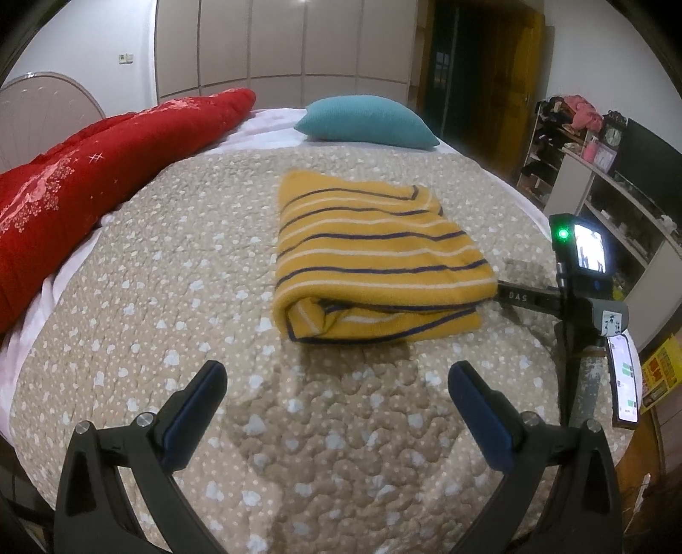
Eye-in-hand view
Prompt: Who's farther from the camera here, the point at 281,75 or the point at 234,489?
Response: the point at 281,75

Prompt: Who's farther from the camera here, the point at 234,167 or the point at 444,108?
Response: the point at 444,108

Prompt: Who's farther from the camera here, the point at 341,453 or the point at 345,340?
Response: the point at 345,340

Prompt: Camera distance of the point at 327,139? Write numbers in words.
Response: seven hundred sixty millimetres

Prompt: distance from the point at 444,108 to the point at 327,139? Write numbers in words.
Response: two thousand one hundred fifty-four millimetres

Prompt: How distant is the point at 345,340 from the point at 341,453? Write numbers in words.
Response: one hundred five millimetres

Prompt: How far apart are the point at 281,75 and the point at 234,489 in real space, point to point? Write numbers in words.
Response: two thousand four hundred five millimetres

